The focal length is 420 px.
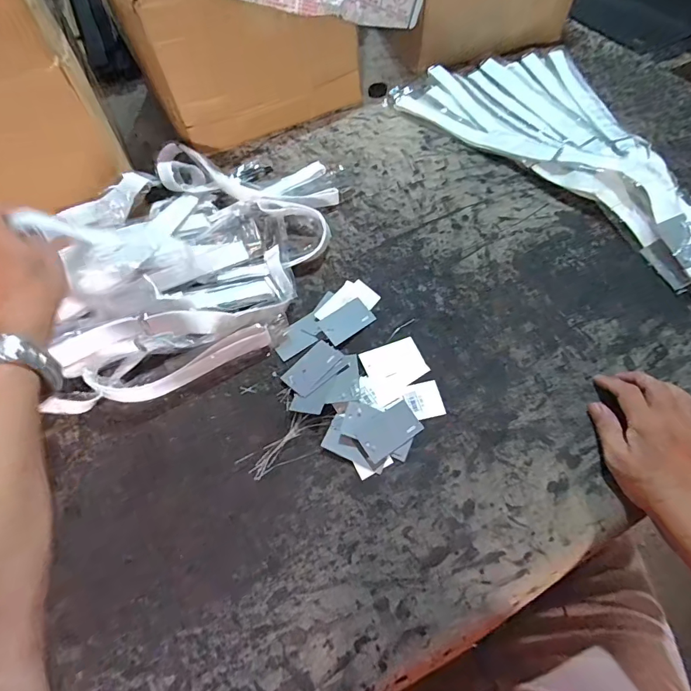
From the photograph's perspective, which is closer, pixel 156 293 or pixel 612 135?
pixel 156 293

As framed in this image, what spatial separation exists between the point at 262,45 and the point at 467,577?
771mm

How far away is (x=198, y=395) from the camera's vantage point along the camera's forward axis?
511 mm

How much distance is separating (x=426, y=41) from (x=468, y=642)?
3.095 feet

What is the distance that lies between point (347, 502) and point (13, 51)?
71.0 centimetres

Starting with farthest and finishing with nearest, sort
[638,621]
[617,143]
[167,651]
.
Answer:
[617,143]
[638,621]
[167,651]

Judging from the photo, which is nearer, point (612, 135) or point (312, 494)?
point (312, 494)

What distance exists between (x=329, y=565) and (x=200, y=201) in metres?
0.539

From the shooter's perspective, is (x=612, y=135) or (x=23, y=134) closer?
(x=23, y=134)

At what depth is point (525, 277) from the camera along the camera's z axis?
58.5 centimetres

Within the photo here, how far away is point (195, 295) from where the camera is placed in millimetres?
543

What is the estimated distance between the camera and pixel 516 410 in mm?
490

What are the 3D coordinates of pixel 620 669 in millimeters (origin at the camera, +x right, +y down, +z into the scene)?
(310, 363, 499)

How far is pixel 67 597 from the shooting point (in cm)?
41.2

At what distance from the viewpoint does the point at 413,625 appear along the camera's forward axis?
1.305 ft

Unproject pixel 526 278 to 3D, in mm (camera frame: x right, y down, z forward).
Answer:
(252, -95, 584)

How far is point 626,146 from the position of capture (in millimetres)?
615

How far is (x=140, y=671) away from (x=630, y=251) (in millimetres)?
751

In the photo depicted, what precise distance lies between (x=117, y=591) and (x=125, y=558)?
27 mm

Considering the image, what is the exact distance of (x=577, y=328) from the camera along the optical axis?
1.777 feet

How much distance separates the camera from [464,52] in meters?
0.809

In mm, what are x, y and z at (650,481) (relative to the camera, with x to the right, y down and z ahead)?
(295, 130, 416)

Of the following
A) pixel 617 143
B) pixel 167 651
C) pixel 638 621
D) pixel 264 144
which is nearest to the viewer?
pixel 167 651
